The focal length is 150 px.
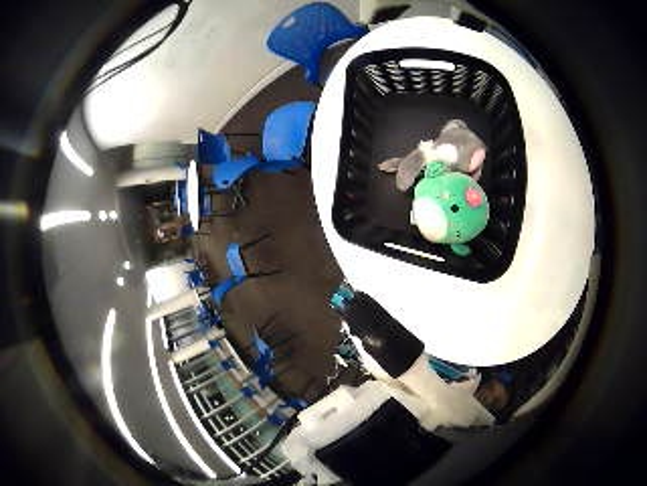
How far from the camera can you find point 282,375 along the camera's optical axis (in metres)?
2.94

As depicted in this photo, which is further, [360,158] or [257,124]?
[257,124]

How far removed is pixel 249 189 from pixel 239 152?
582 mm

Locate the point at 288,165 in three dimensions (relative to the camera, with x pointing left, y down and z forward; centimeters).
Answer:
(18.3, -40.9, 77.5)

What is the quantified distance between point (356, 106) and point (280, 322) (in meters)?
2.82

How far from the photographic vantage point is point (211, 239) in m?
3.75

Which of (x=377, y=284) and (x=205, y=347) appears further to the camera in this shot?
(x=205, y=347)

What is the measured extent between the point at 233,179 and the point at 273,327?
2.74m

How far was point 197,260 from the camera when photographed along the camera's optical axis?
16.219 feet

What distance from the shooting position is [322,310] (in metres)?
1.73

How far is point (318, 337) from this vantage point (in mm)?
1865

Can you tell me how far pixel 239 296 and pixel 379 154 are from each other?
3850 millimetres

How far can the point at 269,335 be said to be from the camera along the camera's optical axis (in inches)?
106.18

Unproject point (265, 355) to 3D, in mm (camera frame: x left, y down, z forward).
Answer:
(791, 1659, 1750)

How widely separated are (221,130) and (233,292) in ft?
13.60

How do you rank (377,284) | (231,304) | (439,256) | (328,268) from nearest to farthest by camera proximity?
(439,256)
(377,284)
(328,268)
(231,304)

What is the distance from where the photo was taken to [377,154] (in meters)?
0.31

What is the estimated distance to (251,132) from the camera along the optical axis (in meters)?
2.05

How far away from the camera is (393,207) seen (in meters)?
0.32

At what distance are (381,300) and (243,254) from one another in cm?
274.4

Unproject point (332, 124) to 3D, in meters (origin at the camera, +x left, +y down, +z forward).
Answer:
(-0.031, -0.312, 0.350)

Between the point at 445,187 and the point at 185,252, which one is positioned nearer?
the point at 445,187

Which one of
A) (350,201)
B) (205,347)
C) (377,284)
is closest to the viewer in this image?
(350,201)
